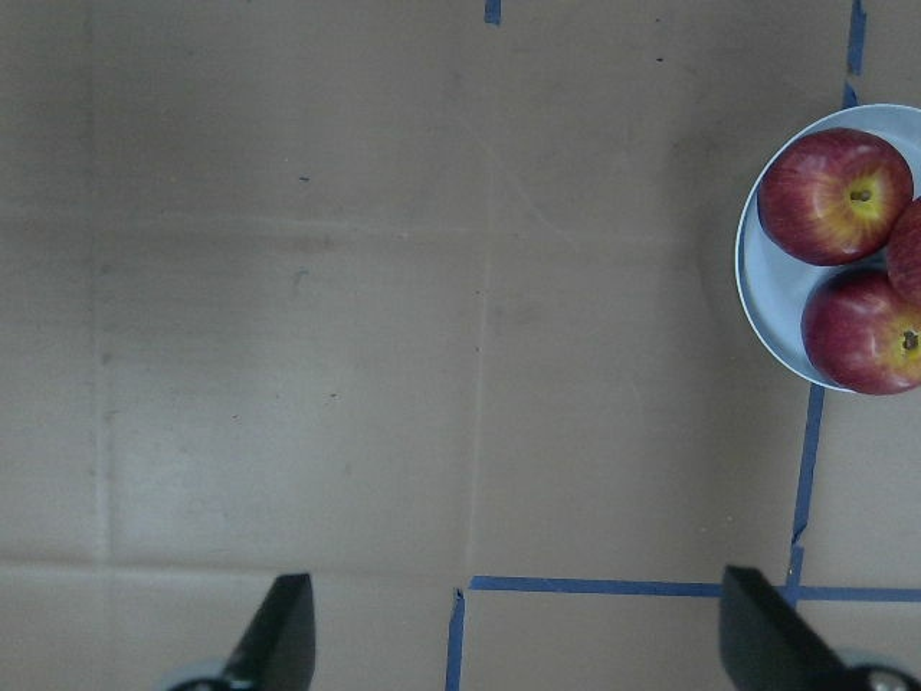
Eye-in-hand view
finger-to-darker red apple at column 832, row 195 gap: 12.3 inches
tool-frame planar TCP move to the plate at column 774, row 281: Right 7.4 inches and up 2.8 inches
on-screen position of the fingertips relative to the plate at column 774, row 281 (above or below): Below
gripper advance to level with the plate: 11.3 inches
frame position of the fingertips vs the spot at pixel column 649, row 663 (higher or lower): Higher
